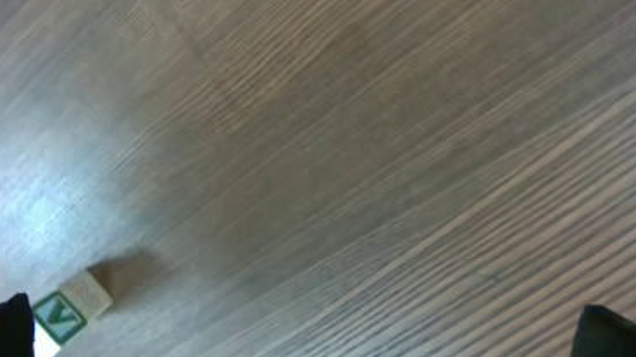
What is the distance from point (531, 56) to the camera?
291mm

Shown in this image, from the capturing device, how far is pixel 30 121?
0.362 metres

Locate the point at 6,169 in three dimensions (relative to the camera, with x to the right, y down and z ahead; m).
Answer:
(-0.213, -0.006, 0.375)

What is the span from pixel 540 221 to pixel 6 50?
346mm

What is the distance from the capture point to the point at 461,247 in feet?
1.064

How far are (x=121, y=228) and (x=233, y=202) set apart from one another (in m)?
0.081

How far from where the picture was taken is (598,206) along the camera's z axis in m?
0.304

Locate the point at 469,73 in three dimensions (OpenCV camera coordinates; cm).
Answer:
(8.2, -5.7, 30.0)

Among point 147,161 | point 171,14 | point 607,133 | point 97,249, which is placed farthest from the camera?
point 97,249

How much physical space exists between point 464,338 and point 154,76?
24.2 centimetres

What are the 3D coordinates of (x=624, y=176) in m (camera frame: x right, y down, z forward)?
(0.161, -0.001, 0.298)

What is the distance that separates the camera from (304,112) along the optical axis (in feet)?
1.060

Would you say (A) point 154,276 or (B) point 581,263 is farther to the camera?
(A) point 154,276

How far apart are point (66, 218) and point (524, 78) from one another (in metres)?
0.300

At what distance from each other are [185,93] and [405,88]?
0.132m

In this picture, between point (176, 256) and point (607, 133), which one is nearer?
point (607, 133)

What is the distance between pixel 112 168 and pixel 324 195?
0.457 ft

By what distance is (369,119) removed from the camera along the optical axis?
1.038 feet

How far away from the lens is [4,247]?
1.280 ft

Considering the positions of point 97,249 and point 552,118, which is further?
point 97,249

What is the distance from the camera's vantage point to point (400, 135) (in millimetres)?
315

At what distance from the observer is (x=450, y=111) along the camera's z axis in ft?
1.007

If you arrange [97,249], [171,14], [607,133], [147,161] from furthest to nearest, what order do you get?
1. [97,249]
2. [147,161]
3. [171,14]
4. [607,133]
